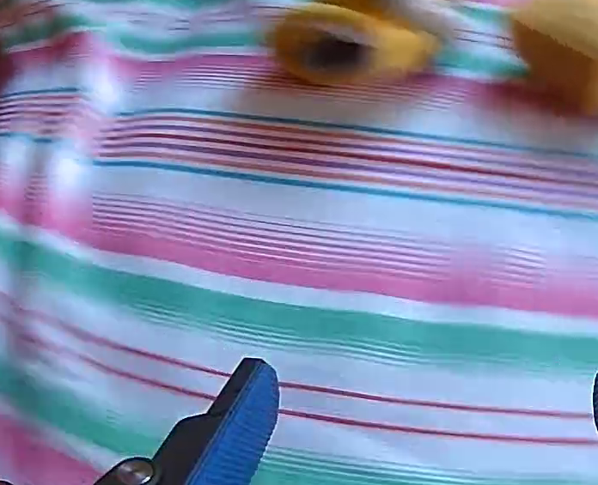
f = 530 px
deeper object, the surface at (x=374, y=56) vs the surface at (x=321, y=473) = The surface at (x=374, y=56).
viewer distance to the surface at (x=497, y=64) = 0.213 m.
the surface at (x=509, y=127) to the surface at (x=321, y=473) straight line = 0.144 m.
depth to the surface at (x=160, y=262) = 0.173 m.
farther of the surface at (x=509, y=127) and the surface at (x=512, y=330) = The surface at (x=509, y=127).
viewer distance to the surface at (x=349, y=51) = 0.191 m.
